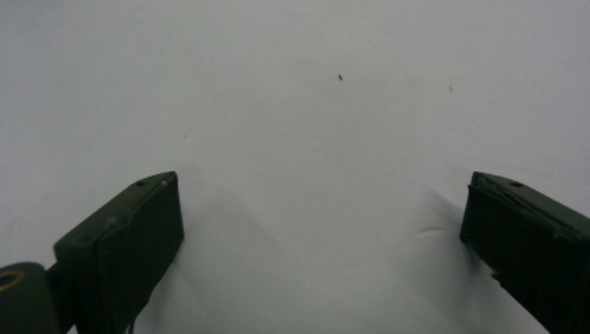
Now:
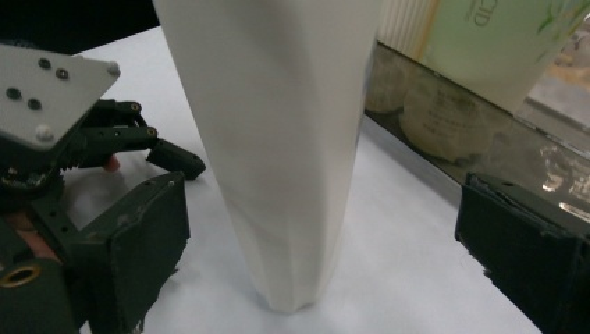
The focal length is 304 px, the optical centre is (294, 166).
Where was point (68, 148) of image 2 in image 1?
moved
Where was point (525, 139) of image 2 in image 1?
out of view
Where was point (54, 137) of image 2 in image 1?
out of view
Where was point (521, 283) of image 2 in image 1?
on the gripper
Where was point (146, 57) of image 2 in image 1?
out of view
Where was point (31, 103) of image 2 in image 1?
out of view
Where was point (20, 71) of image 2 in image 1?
out of view
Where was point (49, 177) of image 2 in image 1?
moved
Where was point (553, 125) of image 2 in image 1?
out of view
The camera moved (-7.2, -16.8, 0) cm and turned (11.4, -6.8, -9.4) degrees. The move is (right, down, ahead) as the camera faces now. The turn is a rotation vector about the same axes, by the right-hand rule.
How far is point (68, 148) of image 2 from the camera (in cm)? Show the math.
Match in image 1: it moved, so can't triangulate
Depth by eye ≈ 17.5 cm
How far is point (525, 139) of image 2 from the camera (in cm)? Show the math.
Match in image 1: out of view, so can't triangulate
Depth by eye ≈ 17.8 cm
